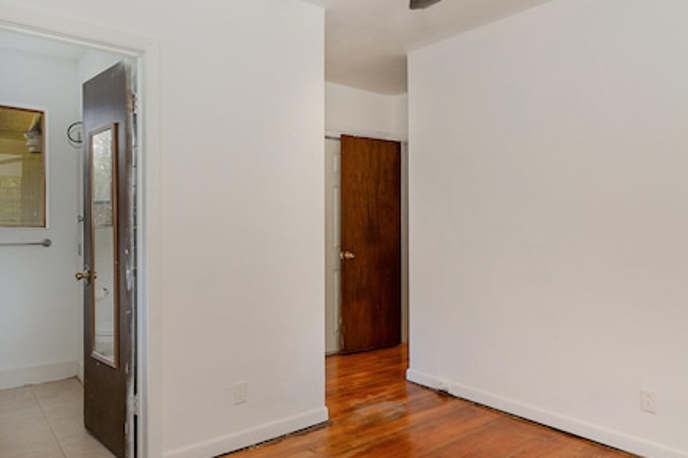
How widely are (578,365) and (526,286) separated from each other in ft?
1.87

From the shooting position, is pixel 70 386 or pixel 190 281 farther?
pixel 70 386

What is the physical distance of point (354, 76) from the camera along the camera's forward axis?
4801mm

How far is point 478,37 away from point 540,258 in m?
1.64

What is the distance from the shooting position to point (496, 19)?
139 inches

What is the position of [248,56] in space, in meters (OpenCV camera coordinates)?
(-0.57, -1.02, 2.89)

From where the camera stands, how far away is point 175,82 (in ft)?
8.46

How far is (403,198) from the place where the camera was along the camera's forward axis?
5534 millimetres

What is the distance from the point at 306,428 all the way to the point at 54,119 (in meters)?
3.23

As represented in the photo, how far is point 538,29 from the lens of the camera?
3338 mm

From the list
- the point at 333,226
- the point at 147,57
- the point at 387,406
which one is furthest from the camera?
the point at 333,226

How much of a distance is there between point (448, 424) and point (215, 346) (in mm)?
1613

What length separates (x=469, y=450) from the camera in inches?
113

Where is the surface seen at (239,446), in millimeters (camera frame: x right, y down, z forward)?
(-610, 1253, 2799)

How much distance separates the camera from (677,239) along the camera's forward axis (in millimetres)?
2747

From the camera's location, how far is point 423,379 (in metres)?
4.00

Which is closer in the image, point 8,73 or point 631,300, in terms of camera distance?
point 631,300

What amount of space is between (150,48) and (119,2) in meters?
0.25

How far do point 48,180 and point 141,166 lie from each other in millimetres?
2098

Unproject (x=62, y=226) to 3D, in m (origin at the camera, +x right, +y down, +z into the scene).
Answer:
(-2.41, -0.02, 4.08)

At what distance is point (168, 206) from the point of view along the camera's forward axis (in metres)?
2.54

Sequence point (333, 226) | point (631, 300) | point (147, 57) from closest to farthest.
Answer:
1. point (147, 57)
2. point (631, 300)
3. point (333, 226)

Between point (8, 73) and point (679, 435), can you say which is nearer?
point (679, 435)
